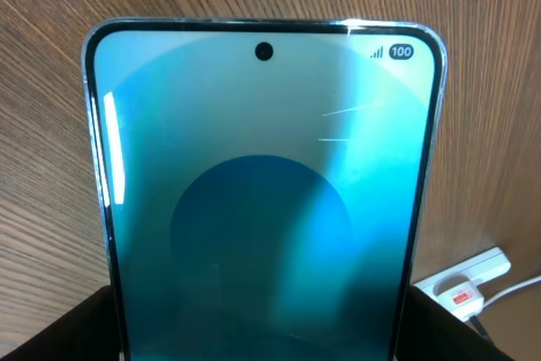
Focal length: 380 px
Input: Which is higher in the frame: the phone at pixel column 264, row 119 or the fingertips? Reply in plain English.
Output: In the frame, the phone at pixel column 264, row 119 appears higher than the fingertips.
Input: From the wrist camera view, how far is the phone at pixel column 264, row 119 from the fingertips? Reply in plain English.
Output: The Euclidean distance from the gripper fingertips to the phone at pixel column 264, row 119 is 1.9 in.
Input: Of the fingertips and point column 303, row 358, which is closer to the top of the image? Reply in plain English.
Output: The fingertips are closer to the top edge than point column 303, row 358.
